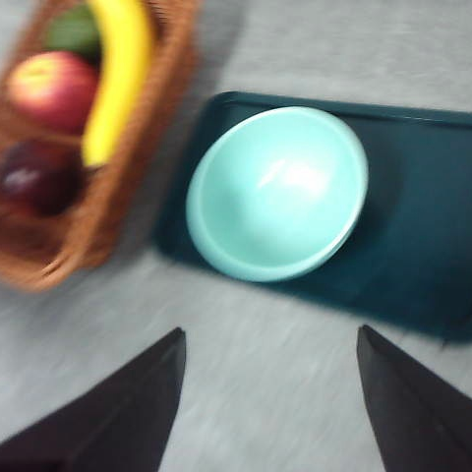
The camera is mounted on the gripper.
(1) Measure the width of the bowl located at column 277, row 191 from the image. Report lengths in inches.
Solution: roughly 5.2 in
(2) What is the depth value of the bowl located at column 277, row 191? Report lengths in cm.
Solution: roughly 35.1 cm
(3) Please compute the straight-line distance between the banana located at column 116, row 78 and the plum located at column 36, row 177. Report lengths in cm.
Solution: roughly 10.8 cm
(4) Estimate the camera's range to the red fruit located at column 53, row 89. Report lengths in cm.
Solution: roughly 38.8 cm
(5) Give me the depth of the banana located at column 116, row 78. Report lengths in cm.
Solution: roughly 38.1 cm
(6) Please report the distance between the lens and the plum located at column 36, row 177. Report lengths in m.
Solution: roughly 0.374 m
